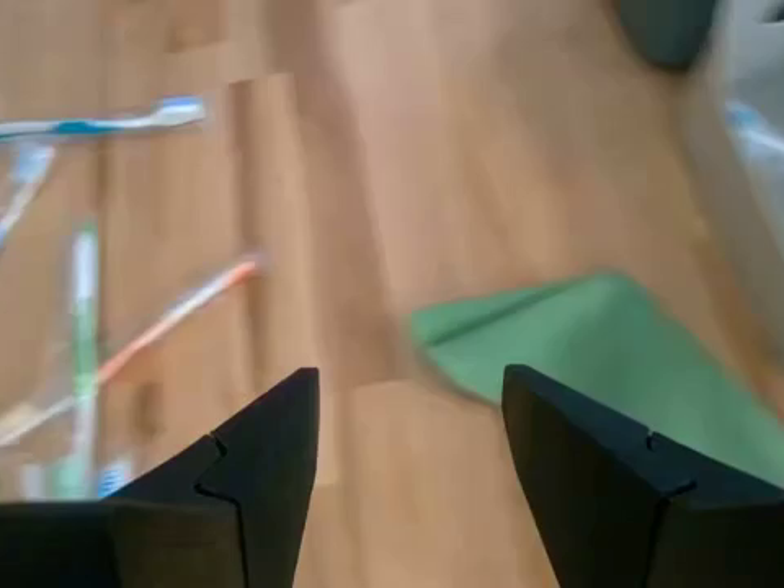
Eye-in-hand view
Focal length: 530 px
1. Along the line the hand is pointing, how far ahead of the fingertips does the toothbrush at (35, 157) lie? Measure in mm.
Close to 289 mm.
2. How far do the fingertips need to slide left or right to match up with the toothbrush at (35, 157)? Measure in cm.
Around 25.1 cm left.
